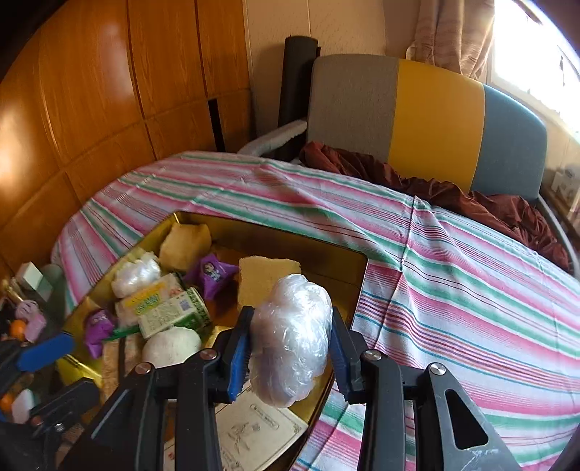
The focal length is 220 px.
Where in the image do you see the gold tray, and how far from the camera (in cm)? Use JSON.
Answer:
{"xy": [276, 232], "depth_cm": 24.2}

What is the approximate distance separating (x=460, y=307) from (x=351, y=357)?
0.222m

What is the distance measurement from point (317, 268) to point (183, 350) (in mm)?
161

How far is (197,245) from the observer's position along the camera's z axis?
27.2 cm

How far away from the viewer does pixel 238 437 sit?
3.80 inches

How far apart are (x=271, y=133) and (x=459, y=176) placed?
0.760m

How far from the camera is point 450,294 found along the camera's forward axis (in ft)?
0.712

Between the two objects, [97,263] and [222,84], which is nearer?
[97,263]

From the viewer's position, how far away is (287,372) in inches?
3.07

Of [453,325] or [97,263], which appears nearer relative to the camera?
[453,325]

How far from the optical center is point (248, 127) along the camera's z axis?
1209 mm

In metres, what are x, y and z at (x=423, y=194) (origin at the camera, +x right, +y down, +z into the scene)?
(0.274, -0.121, 0.381)

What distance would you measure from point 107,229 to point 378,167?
64.1 cm

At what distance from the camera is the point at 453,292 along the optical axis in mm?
218

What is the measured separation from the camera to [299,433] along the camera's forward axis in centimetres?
9.9

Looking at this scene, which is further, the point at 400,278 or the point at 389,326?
the point at 400,278

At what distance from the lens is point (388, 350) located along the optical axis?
0.182 m

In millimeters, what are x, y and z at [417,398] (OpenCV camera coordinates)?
(49, 55, 61)
